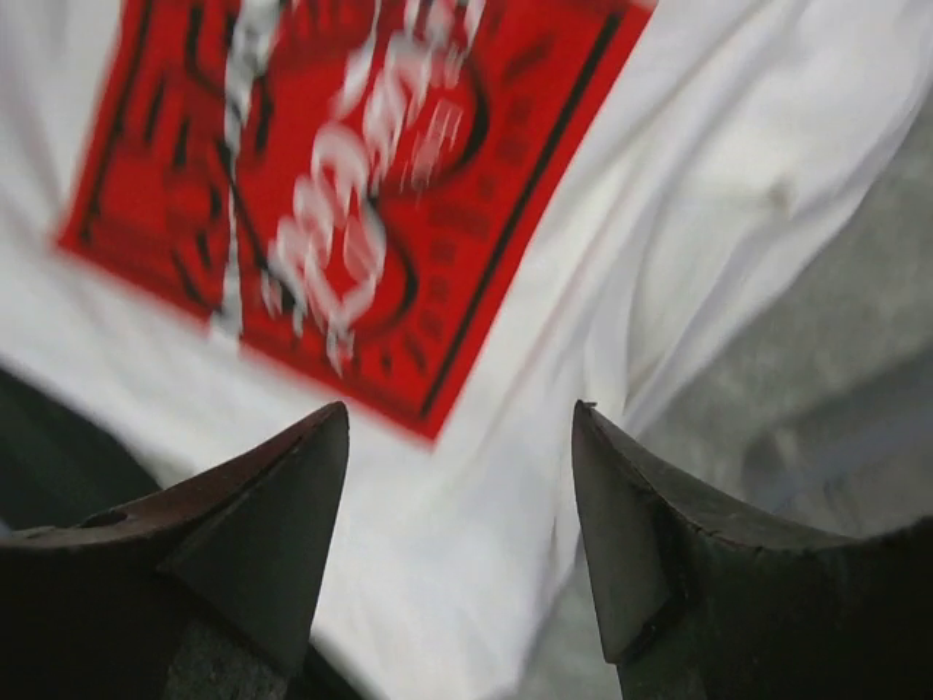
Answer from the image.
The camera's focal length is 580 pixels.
**Question:** How much more must the gripper move forward for its fingers to be level with the t-shirt located at (455,218), in inches?
**Answer:** 6.6

**Question:** How much do the fingers need to go left or right to get in line with the t-shirt located at (455,218), in inches?
**Answer:** left by 0.3

